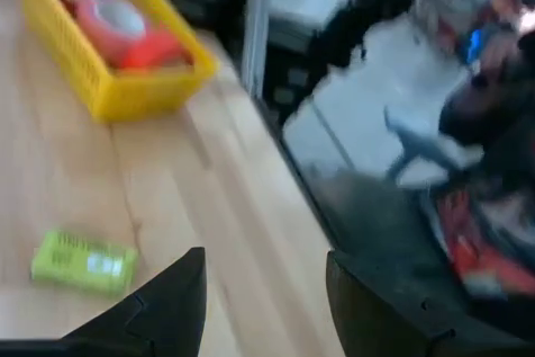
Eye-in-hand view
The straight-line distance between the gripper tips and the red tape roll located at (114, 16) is 10 inches.
